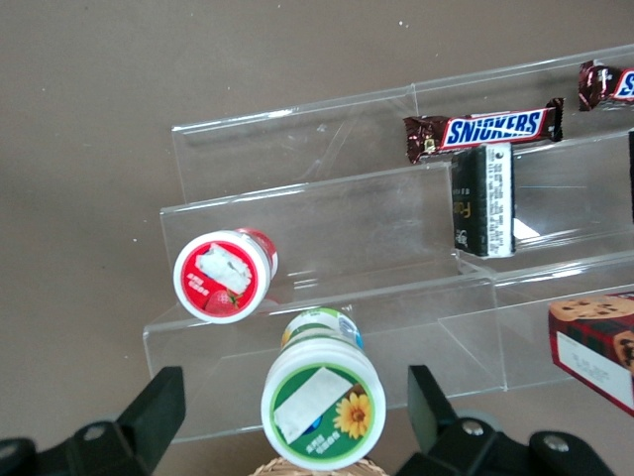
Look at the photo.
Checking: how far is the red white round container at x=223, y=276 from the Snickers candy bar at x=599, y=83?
Roughly 37.7 cm in a straight line.
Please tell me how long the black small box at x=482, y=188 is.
Best guess, 7.4 cm.
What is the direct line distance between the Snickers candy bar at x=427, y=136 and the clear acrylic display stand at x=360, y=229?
My estimate is 11.3 cm.
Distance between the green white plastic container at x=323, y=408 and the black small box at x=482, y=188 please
Around 17.2 cm.
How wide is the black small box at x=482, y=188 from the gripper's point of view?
Just about 4.3 cm.
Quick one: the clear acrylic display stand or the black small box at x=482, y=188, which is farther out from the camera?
The clear acrylic display stand.
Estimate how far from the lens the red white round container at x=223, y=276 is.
The red white round container at x=223, y=276 sits about 22.2 cm away.
